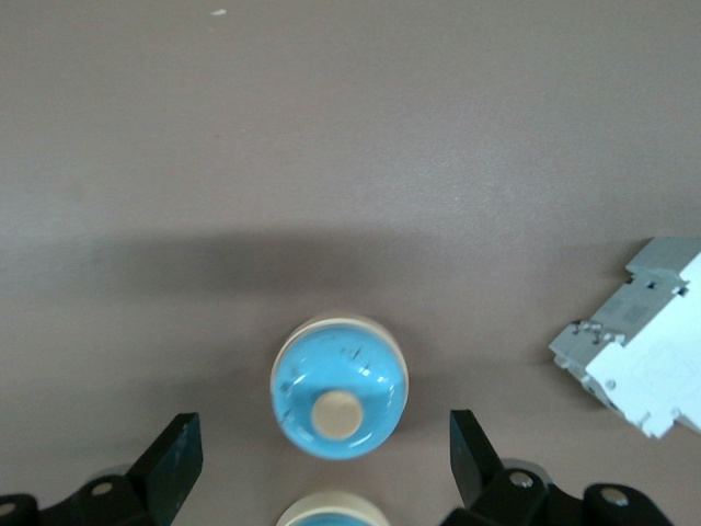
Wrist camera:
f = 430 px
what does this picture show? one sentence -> A wrist camera view of two black gripper jaws over a plain grey-brown surface, with two round blue objects with pale rims, one cut off at the bottom, and a grey-white breaker-like block at the right edge.
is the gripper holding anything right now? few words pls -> No, nothing between the jaws.
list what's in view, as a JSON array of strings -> ["round blue object with beige rim and center", "second round blue object with pale rim, partly cut off", "grey-white breaker-like block", "black gripper jaws", "plain grey-brown surface"]
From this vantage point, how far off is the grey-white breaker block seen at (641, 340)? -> 6.5 inches
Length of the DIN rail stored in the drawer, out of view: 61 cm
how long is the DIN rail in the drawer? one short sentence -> The DIN rail in the drawer is 61 cm long.
